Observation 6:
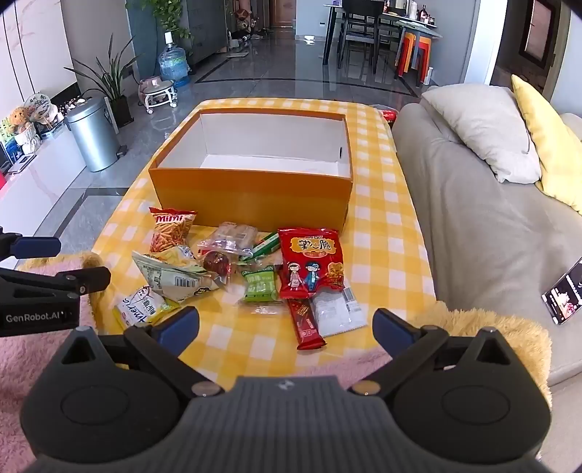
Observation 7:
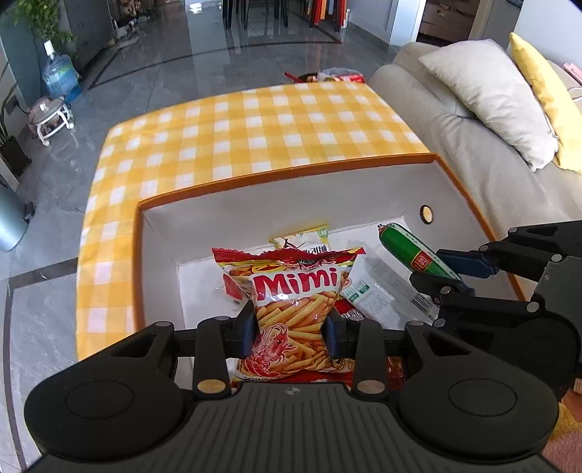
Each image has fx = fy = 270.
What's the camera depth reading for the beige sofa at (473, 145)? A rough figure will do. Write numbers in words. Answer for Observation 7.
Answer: four hundred ninety-five millimetres
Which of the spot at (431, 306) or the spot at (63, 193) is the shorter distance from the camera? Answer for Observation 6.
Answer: the spot at (431, 306)
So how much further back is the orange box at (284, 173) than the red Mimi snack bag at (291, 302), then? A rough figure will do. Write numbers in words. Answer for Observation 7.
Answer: ninety-three millimetres
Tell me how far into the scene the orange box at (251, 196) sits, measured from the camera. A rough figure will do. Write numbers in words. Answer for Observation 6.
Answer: three hundred seventy-nine millimetres
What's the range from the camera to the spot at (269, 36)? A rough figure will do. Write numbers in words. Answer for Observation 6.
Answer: three thousand nine hundred forty-five millimetres
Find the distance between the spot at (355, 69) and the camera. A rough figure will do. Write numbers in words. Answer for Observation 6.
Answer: two thousand four hundred seventy-four millimetres
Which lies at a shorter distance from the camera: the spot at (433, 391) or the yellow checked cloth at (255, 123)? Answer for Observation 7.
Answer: the spot at (433, 391)
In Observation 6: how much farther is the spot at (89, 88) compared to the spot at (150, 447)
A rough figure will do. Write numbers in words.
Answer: one thousand three hundred six millimetres
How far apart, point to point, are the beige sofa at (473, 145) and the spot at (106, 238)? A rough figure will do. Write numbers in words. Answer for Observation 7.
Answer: seven hundred twenty-eight millimetres
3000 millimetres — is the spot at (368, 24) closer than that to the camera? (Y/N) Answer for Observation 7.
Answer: Y
